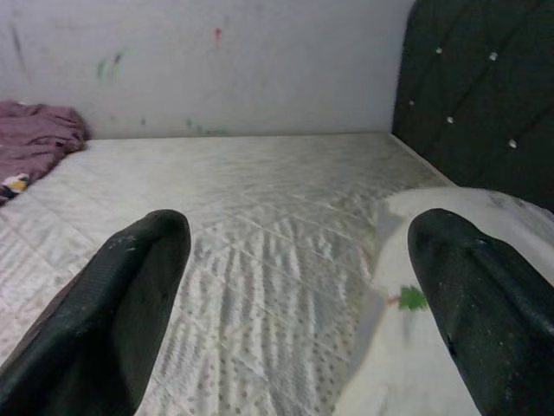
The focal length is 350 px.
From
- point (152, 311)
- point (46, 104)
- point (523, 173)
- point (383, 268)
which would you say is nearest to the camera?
point (152, 311)

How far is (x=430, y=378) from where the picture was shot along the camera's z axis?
1.062 feet

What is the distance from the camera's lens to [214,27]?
1276 mm

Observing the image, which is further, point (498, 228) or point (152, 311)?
point (498, 228)

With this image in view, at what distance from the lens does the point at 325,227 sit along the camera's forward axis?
0.822 meters

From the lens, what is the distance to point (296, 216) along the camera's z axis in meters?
0.865

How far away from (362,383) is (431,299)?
30.2 cm

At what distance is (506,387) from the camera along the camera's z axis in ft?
0.207

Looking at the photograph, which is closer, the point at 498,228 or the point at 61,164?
the point at 498,228

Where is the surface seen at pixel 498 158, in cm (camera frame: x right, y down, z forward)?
(52.8, -11.9, 83.9)

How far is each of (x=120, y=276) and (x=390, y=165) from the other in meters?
1.168

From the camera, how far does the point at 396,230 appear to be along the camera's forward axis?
57.4 cm

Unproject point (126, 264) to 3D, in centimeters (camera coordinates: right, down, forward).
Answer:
(-3.0, 1.1, 6.8)

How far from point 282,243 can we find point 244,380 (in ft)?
1.079

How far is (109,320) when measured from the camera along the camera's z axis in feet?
0.195

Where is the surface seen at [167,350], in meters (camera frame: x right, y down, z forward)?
(-0.164, 0.210, 0.516)

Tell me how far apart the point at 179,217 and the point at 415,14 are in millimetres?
1390

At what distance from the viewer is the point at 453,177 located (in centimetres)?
101.5

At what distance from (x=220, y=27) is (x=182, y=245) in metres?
1.366

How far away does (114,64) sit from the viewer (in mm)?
1308

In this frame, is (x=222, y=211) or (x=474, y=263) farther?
(x=222, y=211)

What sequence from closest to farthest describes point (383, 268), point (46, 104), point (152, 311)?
1. point (152, 311)
2. point (383, 268)
3. point (46, 104)

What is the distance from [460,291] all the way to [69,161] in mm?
1351
